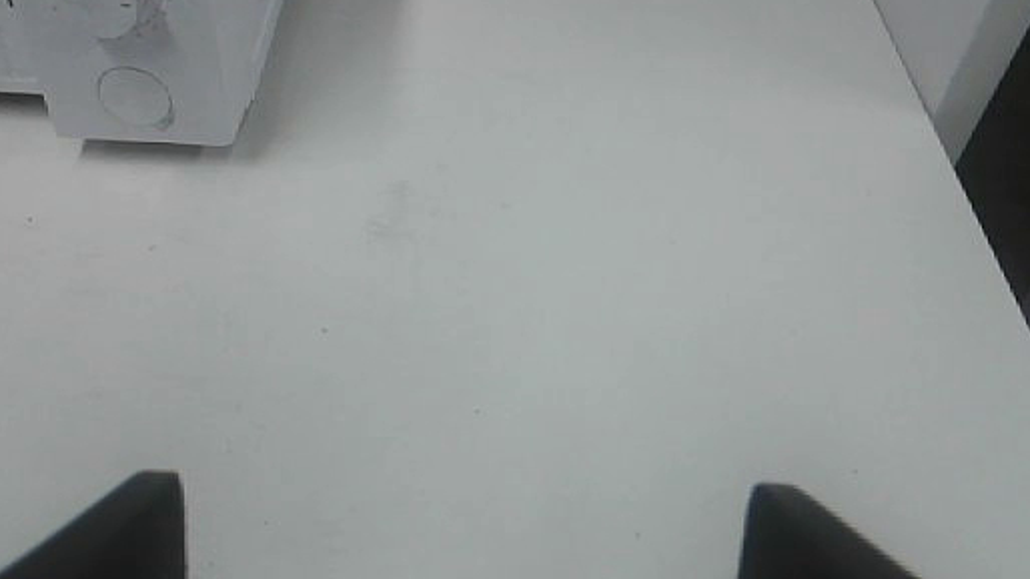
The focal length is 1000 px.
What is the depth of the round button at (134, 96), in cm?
50.0
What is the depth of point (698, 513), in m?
0.403
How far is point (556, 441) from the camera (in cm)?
42.4
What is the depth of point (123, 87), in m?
0.499
